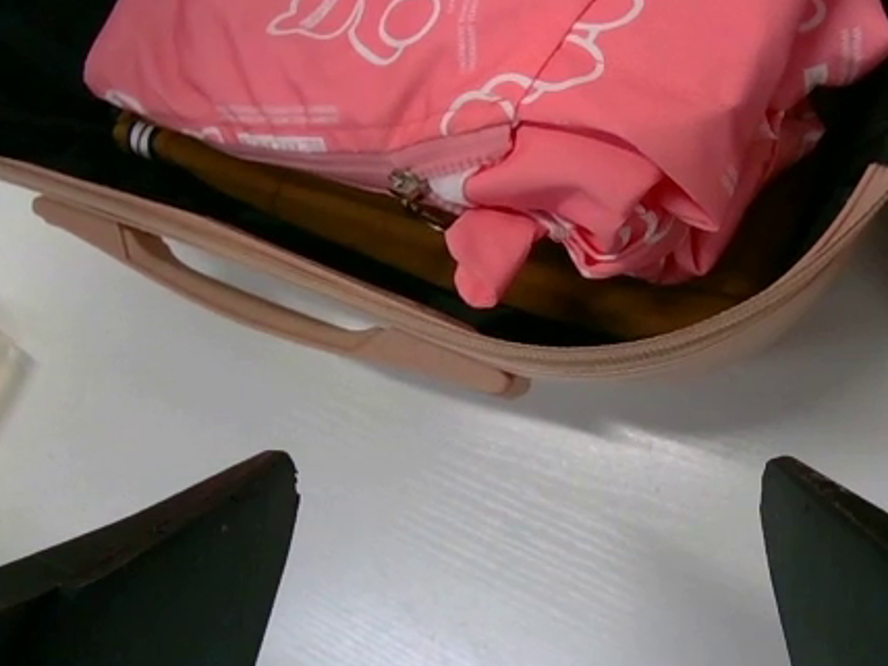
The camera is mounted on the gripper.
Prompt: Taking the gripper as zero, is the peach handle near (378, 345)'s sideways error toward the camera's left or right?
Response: left

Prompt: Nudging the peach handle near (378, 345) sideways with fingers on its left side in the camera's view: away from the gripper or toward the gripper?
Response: toward the gripper

